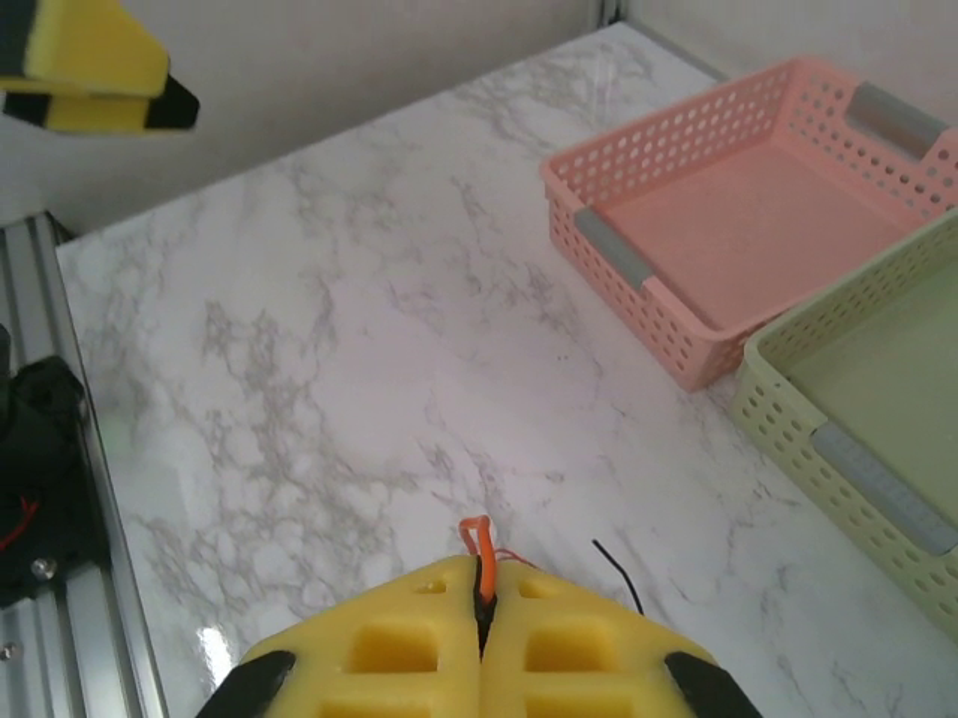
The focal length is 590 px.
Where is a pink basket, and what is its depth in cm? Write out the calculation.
Location: (710, 213)
Edge pixels: (600, 294), (876, 88)
Size in the image = √((876 - 600)² + (294 - 88)²) = 344 px
Real size ≈ 29.6 cm
Distance from the camera = focal length × real size / size in the image = 590 × 29.6 / 344 = 50.8 cm
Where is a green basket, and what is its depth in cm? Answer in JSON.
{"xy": [846, 397], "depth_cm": 41.9}
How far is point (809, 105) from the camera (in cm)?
54.0
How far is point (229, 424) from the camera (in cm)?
44.9
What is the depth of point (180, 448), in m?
0.44
